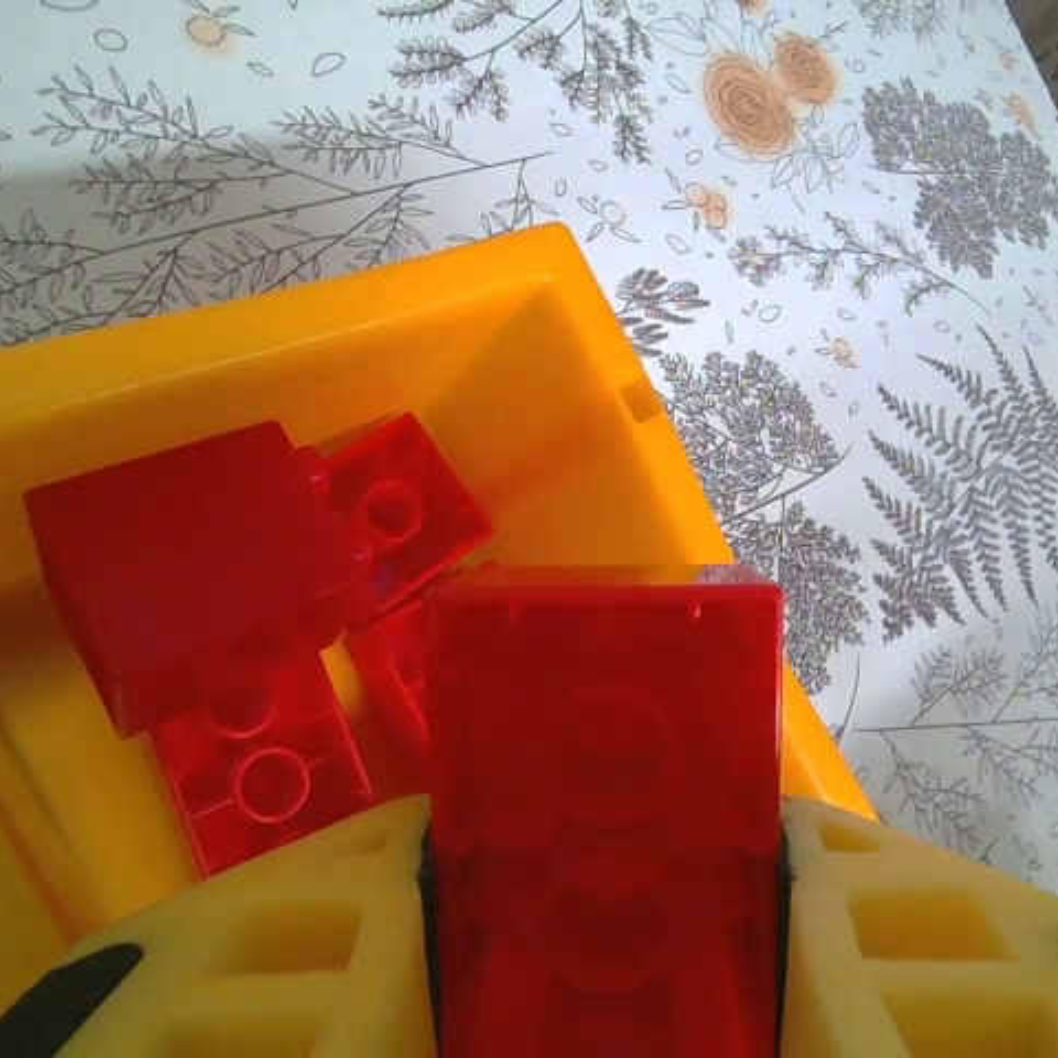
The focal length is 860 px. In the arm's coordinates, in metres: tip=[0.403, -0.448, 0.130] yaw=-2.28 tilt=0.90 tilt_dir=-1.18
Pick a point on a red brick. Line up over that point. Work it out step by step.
Red brick: at (602, 750)
Going straight down, the gripper lands at: (603, 844)
Offset right in the picture ≈ -0.009 m
Offset up in the picture ≈ 0.008 m
Picture right, in the arm's axes = (cos(yaw), sin(yaw)) = (cos(-2.28), sin(-2.28)) = (-0.651, -0.759)
Picture up, in the arm's axes = (-sin(yaw), cos(yaw)) = (0.759, -0.651)
Move = offset right · picture right + offset up · picture up = -0.009 · (-0.651, -0.759) + 0.008 · (0.759, -0.651) = (0.012, 0.002) m
Target = tip + move = (0.403, -0.448) + (0.012, 0.002) = (0.415, -0.446) m
Length of the move = √(0.012² + 0.002²) = 0.012 m
Lined up already (within 0.02 m)? 0.012 < 0.02, so yes
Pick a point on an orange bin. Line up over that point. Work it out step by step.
Orange bin: at (426, 309)
Going straight down, the gripper lands at: (603, 844)
Offset right in the picture ≈ -0.015 m
Offset up in the picture ≈ 0.077 m
Picture right, in the arm's axes = (cos(yaw), sin(yaw)) = (cos(-2.28), sin(-2.28)) = (-0.651, -0.759)
Picture up, in the arm's axes = (-sin(yaw), cos(yaw)) = (0.759, -0.651)
Move = offset right · picture right + offset up · picture up = -0.015 · (-0.651, -0.759) + 0.077 · (0.759, -0.651) = (0.068, -0.039) m
Target = tip + move = (0.403, -0.448) + (0.068, -0.039) = (0.471, -0.487) m
Length of the move = √(0.068² + (-0.039)²) = 0.078 m
Lined up already (within 0.02 m)? 0.078 ≥ 0.02, so no
